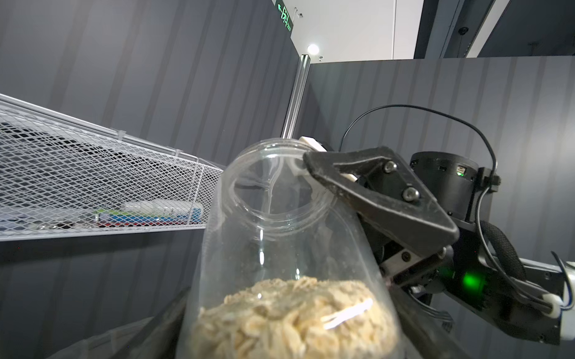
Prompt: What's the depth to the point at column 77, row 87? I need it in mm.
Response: ~290 millimeters.

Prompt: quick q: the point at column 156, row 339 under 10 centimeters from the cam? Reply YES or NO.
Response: YES.

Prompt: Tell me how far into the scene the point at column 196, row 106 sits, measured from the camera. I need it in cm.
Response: ~45.2 centimeters.

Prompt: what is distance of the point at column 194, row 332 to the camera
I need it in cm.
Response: ~6.0 centimeters.

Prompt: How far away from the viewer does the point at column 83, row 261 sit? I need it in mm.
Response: ~343 millimeters.

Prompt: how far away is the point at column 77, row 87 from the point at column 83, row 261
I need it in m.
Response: ~0.254 meters.

